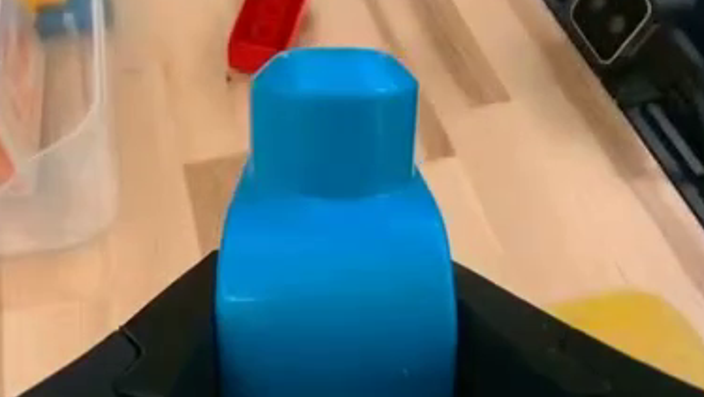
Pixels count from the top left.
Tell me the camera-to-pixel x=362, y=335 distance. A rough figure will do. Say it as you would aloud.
Seventy-nine millimetres
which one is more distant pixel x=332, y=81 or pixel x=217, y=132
Pixel x=217, y=132
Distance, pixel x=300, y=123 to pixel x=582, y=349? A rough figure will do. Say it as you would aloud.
Forty-five millimetres
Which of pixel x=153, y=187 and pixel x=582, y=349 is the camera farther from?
Pixel x=153, y=187
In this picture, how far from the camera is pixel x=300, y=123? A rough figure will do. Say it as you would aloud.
Eighty-five millimetres
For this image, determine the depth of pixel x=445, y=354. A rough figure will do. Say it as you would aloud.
Eighty-one millimetres
